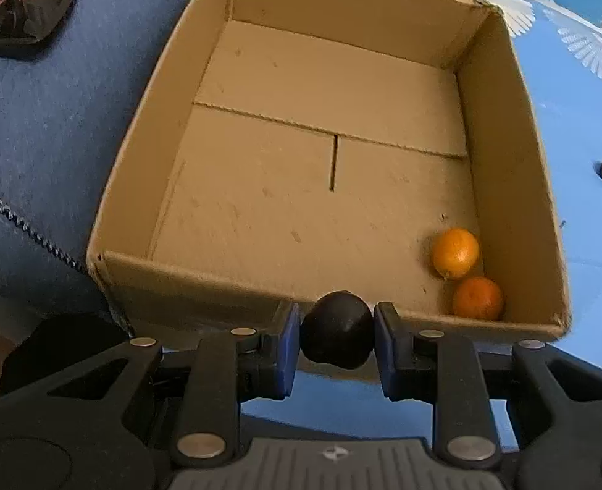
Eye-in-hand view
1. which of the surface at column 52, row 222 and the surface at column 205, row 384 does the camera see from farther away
the surface at column 52, row 222
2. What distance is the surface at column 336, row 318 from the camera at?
about 14.0 centimetres
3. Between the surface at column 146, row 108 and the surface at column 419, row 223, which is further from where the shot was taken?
the surface at column 419, row 223
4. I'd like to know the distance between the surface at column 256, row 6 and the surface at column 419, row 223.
about 27.5 centimetres
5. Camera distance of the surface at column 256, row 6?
about 42.6 centimetres
